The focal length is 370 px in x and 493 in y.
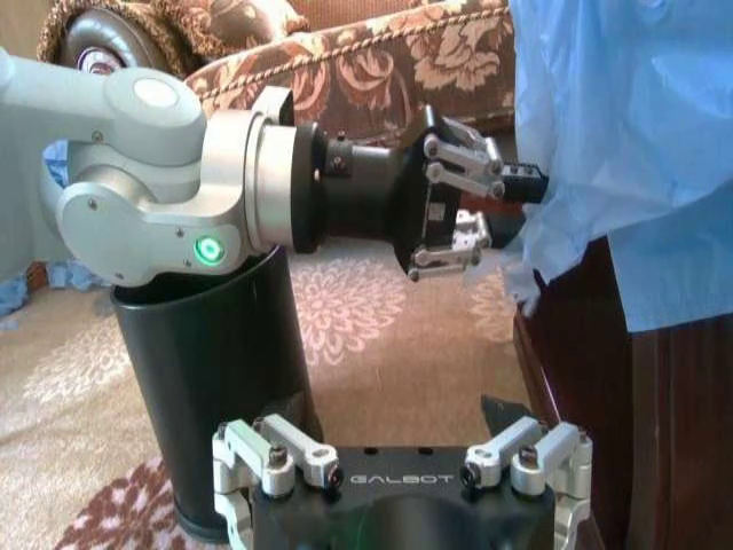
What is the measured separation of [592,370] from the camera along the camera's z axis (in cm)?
49.9

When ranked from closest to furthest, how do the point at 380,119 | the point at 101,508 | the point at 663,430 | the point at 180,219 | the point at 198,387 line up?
the point at 180,219 → the point at 663,430 → the point at 198,387 → the point at 101,508 → the point at 380,119

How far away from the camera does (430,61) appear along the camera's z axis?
0.824 meters

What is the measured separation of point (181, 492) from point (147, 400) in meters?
0.105

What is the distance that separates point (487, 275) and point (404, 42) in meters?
0.449

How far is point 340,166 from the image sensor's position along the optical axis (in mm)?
247

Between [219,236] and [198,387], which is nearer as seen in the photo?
[219,236]

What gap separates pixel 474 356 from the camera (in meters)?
0.693

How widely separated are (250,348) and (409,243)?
247 mm

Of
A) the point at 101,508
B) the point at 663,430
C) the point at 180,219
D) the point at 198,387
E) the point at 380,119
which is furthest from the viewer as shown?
the point at 380,119

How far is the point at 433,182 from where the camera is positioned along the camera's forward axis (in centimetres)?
24.2

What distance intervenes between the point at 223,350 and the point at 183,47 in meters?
0.912

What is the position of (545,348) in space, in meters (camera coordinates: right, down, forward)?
(0.259, 0.074, 0.547)

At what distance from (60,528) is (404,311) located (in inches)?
25.97

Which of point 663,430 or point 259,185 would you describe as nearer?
point 259,185

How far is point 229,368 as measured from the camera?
1.386ft

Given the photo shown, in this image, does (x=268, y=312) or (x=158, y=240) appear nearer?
(x=158, y=240)

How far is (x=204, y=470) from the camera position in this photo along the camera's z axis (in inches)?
17.91

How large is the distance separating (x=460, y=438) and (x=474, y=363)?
150 mm

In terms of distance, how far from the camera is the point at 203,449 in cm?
44.5

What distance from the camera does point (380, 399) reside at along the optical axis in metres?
0.648

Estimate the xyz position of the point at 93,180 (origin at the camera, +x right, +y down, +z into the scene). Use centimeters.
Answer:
(-16.2, -4.5, 21.6)

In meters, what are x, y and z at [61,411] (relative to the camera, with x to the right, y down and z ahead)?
(-0.634, 0.200, 0.757)
